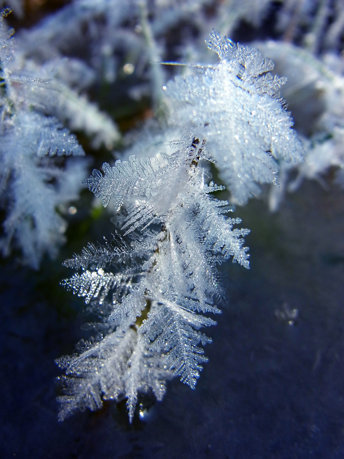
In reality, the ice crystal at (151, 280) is 0.025 m wide.
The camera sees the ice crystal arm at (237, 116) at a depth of 0.055 m.
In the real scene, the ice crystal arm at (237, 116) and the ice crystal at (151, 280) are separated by 0.028 m, point to point.
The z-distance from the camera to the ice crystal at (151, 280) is 0.061 m.
